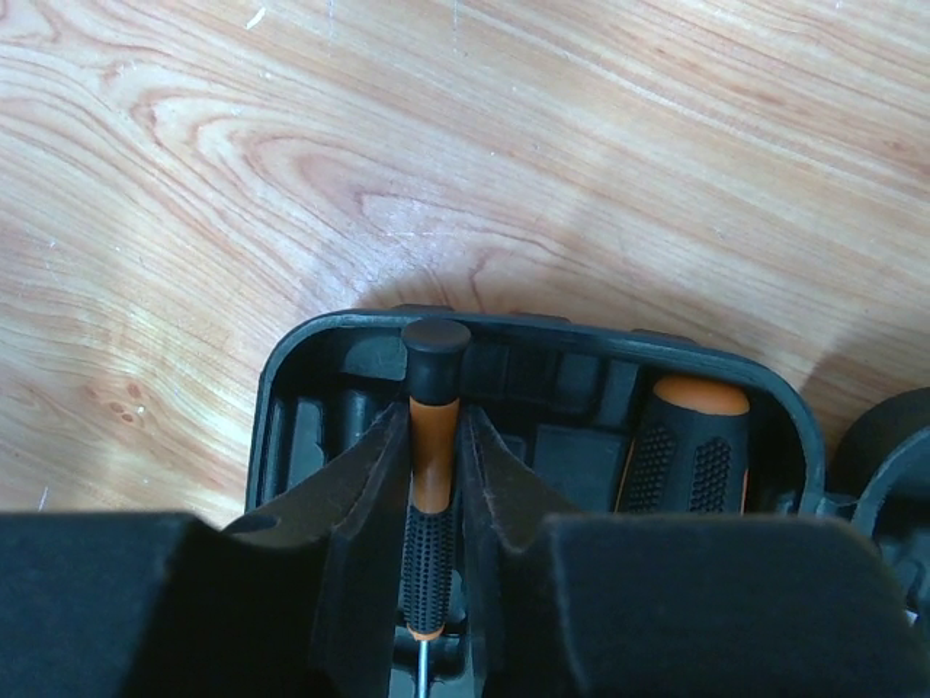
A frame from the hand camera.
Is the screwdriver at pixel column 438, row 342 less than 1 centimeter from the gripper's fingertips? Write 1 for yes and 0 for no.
0

